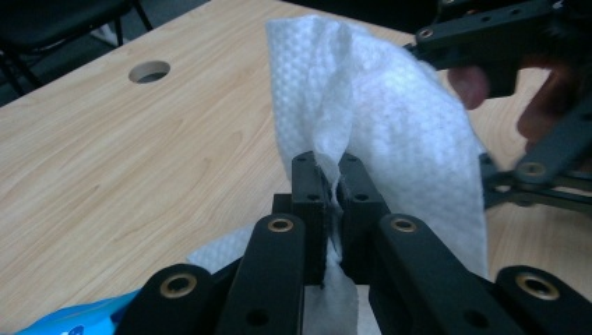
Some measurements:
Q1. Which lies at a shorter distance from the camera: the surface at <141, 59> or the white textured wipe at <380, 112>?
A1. The white textured wipe at <380, 112>.

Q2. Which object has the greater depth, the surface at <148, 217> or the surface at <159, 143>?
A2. The surface at <159, 143>.

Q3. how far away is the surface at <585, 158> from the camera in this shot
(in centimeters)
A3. About 9.1 centimeters.

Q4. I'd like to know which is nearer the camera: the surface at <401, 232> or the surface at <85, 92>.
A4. The surface at <401, 232>.

